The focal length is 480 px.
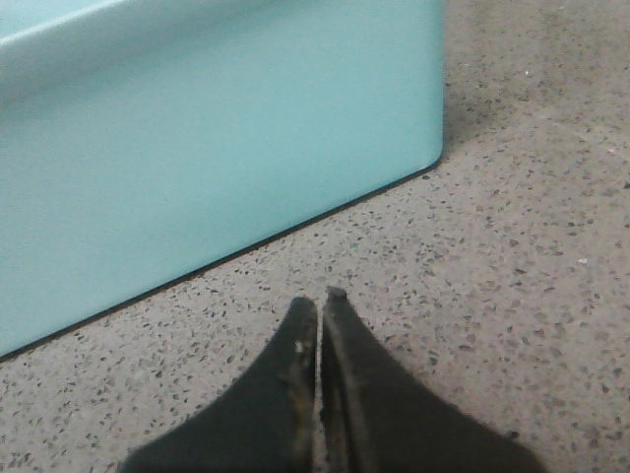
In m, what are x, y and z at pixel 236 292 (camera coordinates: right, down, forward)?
(-0.030, 0.028, 0.183)

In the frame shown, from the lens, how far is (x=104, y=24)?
131 mm

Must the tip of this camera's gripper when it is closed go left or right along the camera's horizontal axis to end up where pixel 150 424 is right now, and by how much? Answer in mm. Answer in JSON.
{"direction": "left", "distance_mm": 51}

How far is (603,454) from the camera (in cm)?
11.6

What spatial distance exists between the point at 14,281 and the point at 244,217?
8.0cm

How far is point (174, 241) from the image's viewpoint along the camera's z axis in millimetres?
180

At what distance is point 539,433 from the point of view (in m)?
0.123

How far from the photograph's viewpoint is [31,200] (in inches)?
5.94

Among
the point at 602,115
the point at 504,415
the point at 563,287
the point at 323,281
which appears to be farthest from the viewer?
the point at 602,115

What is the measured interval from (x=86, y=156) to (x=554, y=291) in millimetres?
150

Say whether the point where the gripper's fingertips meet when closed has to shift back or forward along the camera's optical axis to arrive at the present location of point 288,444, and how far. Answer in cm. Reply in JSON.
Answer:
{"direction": "back", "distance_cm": 6.1}

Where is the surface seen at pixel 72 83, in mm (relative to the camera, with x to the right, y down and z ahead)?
(-68, -37, 136)

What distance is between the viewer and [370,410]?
65 mm

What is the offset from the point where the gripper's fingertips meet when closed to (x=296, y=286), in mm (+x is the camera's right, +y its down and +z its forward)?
(-7, -8, 62)

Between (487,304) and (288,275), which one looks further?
(288,275)

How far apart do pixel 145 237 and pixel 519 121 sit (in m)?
0.169

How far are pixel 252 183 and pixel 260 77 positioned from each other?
40 mm

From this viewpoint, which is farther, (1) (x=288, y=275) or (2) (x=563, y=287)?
(1) (x=288, y=275)

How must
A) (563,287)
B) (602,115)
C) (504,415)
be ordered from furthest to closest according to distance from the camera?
(602,115)
(563,287)
(504,415)

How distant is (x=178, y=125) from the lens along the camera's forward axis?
15.4 centimetres

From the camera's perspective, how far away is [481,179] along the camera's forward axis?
199mm

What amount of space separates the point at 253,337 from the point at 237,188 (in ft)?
0.173

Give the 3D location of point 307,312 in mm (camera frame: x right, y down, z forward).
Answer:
(-2, 20, 101)

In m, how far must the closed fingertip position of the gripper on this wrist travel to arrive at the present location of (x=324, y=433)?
0.019

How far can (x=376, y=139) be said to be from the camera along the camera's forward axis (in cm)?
18.6

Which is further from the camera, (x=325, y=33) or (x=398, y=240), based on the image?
(x=398, y=240)

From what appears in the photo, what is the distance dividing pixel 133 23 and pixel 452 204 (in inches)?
5.04
